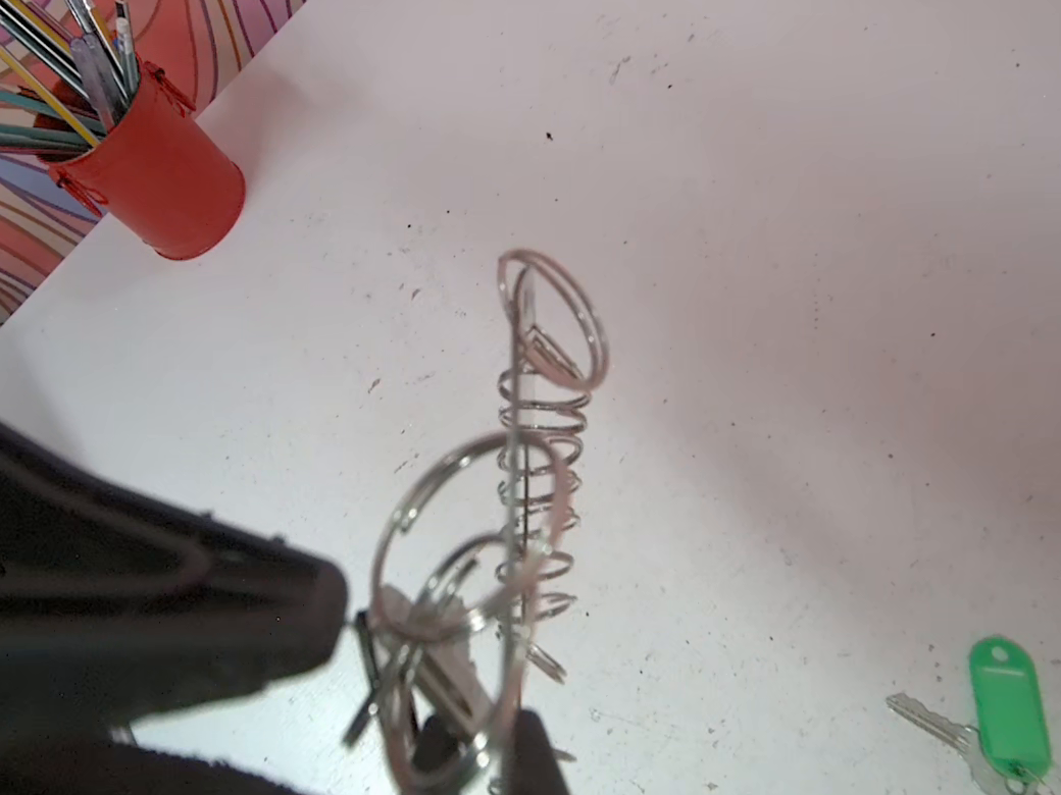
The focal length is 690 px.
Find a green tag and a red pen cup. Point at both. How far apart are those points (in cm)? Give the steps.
Green tag: pixel (1012, 727), depth ≈ 27.7 cm
Red pen cup: pixel (155, 174), depth ≈ 47.5 cm
Difference in the image plane ≈ 50.9 cm
Depth difference = 47.5 − 27.7 = 19.8 cm
Distance = √(difference in the image plane² + depth difference²) = √(50.9² + 19.8²) = 54.6 cm
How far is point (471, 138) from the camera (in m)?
0.497
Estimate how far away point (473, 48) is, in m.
0.532
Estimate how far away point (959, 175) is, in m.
0.374
